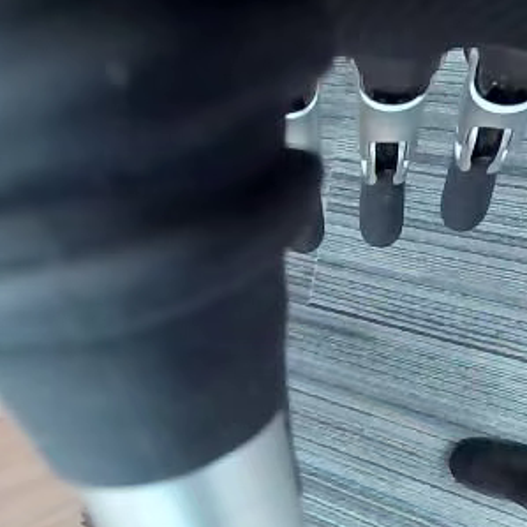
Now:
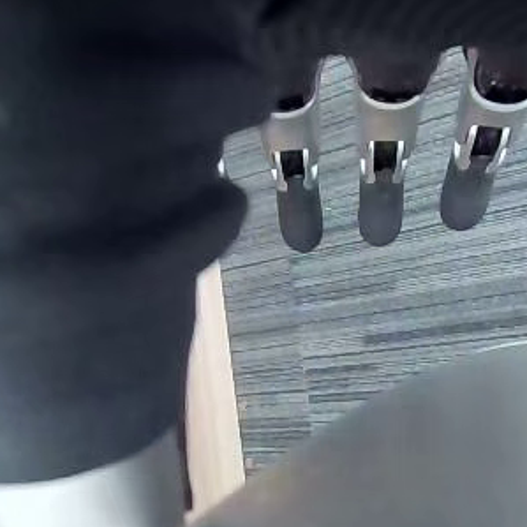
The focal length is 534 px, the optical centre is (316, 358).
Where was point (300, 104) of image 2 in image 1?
on the gripper
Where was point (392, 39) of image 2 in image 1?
on the gripper
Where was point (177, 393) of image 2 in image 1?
on the gripper
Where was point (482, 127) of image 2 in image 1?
on the gripper
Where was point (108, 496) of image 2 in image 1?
moved
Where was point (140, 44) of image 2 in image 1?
on the gripper
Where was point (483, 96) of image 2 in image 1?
on the gripper
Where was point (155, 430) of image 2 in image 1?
on the gripper
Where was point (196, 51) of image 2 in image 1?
on the gripper
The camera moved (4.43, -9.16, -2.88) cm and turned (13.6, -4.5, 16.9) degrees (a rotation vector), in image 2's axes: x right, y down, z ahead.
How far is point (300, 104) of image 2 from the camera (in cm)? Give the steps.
In image 1: it moves with the camera, so can't triangulate
Estimated depth ≈ 11.6 cm
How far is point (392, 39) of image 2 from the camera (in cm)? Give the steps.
In image 1: it moves with the camera, so can't triangulate
Estimated depth ≈ 7.2 cm
